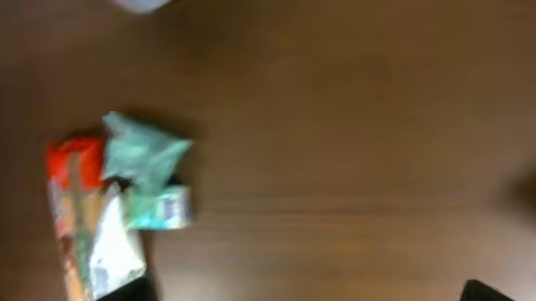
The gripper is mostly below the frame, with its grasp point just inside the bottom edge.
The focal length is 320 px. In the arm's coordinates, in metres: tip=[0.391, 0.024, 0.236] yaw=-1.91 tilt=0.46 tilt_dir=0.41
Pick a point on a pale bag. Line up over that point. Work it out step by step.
Pale bag: at (117, 250)
Where the gripper would land: (385, 189)
Error right in the image ≈ -0.331 m
Error up in the image ≈ -0.091 m
Image right, in the arm's axes = (cos(yaw), sin(yaw)) = (cos(-1.91), sin(-1.91)) = (-0.333, -0.943)
Image up, in the arm's axes = (-sin(yaw), cos(yaw)) = (0.943, -0.333)
Move = error right × image right + error up × image up = -0.331 × (-0.333, -0.943) + (-0.091) × (0.943, -0.333) = (0.024, 0.342) m
New position = tip + move = (0.391, 0.024) + (0.024, 0.342) = (0.415, 0.366) m
Length of the move = √(0.024² + 0.342²) = 0.343 m
Lined up before moving (within 0.02 m)? 0.343 ≥ 0.02, so no
